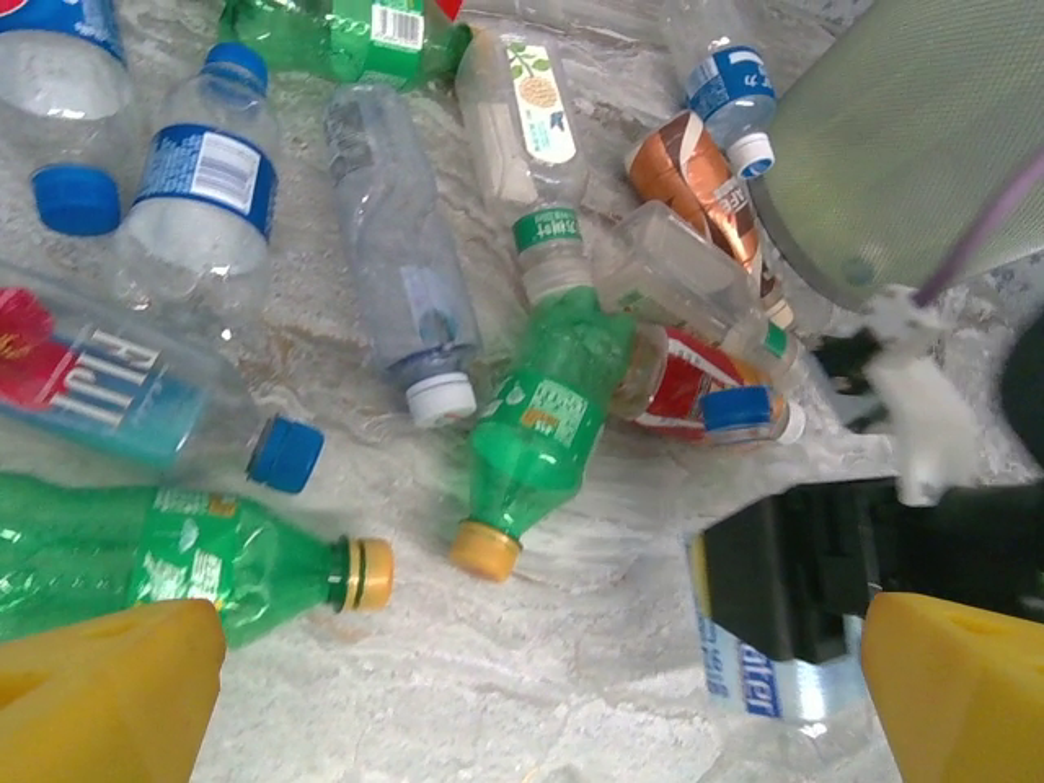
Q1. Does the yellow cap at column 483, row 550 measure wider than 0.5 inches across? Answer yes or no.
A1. Yes

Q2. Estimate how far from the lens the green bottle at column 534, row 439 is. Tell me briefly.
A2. About 12 inches from the camera.

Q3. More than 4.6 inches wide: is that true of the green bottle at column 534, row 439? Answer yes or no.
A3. No

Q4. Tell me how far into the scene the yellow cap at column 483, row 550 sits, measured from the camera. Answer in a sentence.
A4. The depth is 11 inches.

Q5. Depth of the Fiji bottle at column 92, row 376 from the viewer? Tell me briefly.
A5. Looks like 9 inches.

